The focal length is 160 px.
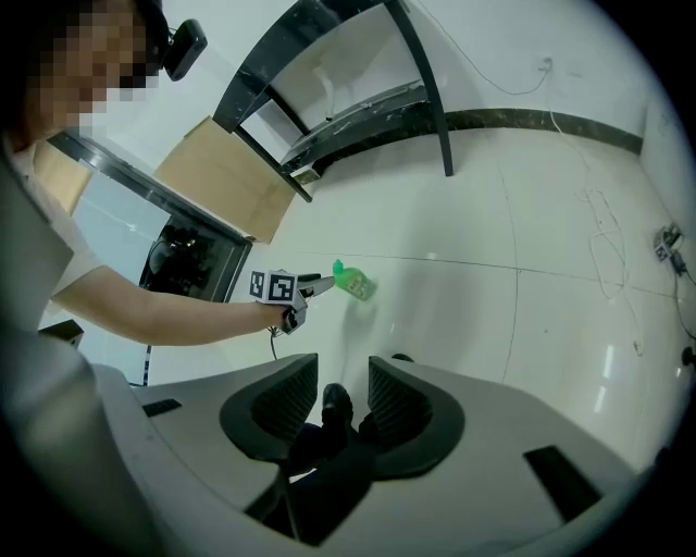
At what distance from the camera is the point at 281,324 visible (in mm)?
368

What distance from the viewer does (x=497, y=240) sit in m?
0.43

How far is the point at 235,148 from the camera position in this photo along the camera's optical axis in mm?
870

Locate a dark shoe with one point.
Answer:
(334, 406)

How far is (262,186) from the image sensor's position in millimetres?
1099

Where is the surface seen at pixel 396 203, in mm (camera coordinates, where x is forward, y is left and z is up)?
(711, -226, 348)

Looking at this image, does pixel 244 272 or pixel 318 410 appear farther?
pixel 244 272

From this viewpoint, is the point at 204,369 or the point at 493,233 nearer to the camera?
the point at 493,233

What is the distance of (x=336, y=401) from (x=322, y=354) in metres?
0.21

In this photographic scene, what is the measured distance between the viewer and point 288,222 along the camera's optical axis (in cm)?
119.6

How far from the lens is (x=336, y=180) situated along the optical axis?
3.500ft

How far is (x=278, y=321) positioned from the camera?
355mm

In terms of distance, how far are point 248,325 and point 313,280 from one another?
181 mm

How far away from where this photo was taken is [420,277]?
54.1cm

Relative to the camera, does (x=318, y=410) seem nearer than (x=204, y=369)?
Yes

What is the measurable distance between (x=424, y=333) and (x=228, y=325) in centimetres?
51.5

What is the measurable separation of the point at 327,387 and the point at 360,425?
17.3 cm

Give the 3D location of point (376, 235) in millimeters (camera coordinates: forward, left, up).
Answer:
(705, -128, 190)
